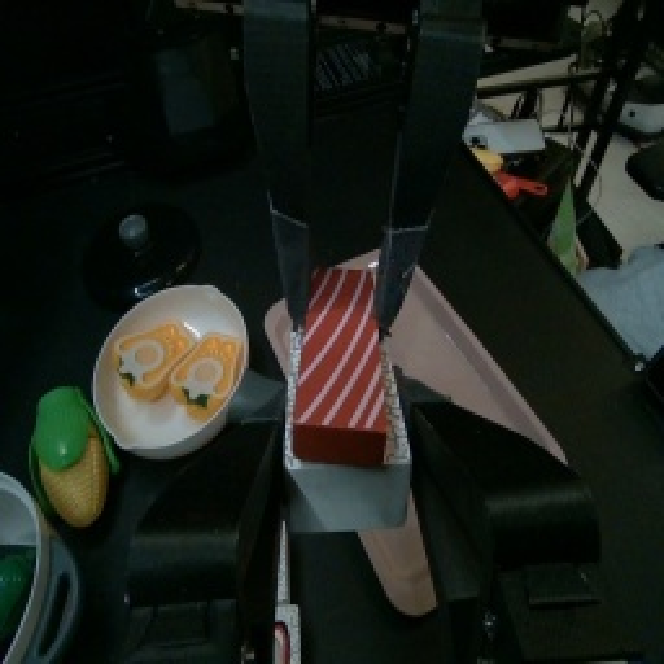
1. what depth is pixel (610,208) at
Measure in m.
I'd estimate 1.484 meters.
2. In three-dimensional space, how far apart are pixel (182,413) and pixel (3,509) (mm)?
~115 millimeters
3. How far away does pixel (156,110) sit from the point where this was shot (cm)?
Close to 48.3 centimeters.
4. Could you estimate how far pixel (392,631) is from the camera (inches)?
That's 10.0 inches.
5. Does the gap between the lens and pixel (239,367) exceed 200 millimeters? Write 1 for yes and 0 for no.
1
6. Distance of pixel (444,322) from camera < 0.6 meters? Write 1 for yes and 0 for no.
1
